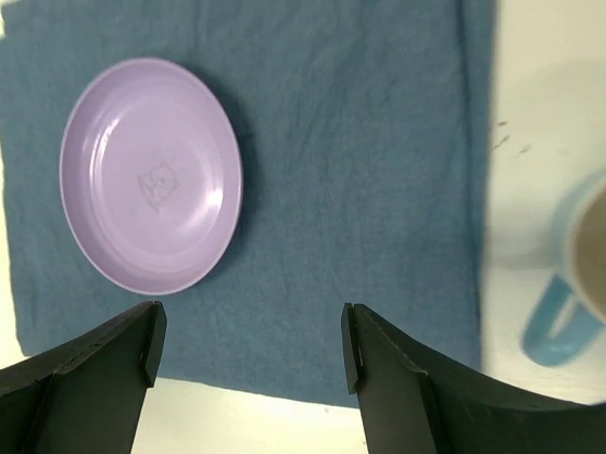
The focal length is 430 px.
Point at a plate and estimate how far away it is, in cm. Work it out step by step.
Location: (151, 162)
Edges: (150, 58), (150, 294)
Apparent size = 294 − 58 = 236 px
Actual size ≈ 19.9 cm
Depth = focal length × actual size ÷ apparent size = 430 × 19.9 ÷ 236 = 36.3 cm
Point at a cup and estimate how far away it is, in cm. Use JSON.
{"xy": [552, 342], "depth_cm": 27.5}
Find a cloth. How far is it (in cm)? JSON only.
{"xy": [353, 100], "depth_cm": 30.5}
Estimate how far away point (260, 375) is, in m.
0.366
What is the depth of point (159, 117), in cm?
37.2
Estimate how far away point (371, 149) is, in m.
0.304
